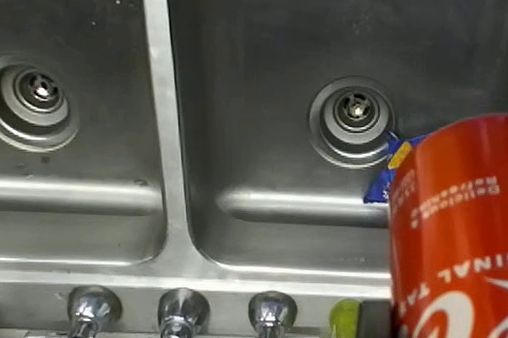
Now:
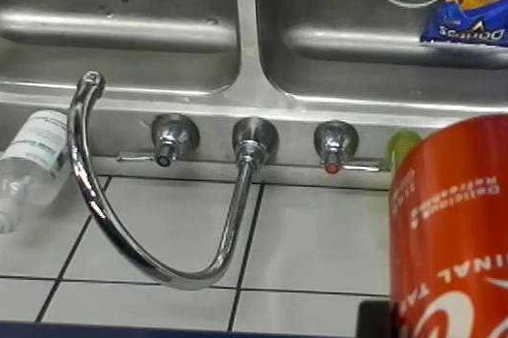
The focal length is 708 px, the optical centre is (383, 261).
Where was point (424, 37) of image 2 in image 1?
[367, 199]
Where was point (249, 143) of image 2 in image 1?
[175, 320]
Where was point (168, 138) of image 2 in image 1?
[85, 313]
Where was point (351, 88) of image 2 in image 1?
[289, 255]
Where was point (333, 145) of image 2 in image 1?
[268, 319]
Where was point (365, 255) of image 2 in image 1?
out of view
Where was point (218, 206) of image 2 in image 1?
out of view
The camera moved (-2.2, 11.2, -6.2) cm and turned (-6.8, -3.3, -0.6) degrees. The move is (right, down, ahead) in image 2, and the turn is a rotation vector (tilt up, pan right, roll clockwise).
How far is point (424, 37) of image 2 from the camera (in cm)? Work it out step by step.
Match in image 1: (367, 199)
Lens distortion: small
Without the rotation = (367, 199) rotated by (6.8, 3.3, 0.6) degrees = (409, 113)
Disparity in y = 113 - 37 = 76 px
Pixels from centre = 113 - 261 = -148 px
Depth = (focal length · move down - pixels from centre · move ahead) / disparity = (708 · 11.2 - (-148) · (-6.2)) / 76 = (7929.6 - 917.6) / 76 = 7012 / 76 = 92.3 cm
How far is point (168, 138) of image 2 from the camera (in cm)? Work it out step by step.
Match in image 1: (85, 313)
Lens distortion: small
Without the rotation = (85, 313) rotated by (6.8, 3.3, 0.6) degrees = (132, 226)
Disparity in y = 226 - 138 = 88 px
Pixels from centre = 226 - 261 = -35 px
Depth = (focal length · move down - pixels from centre · move ahead) / disparity = (708 · 11.2 - (-35) · (-6.2)) / 88 = (7929.6 - 217) / 88 = 7712.6 / 88 = 87.6 cm
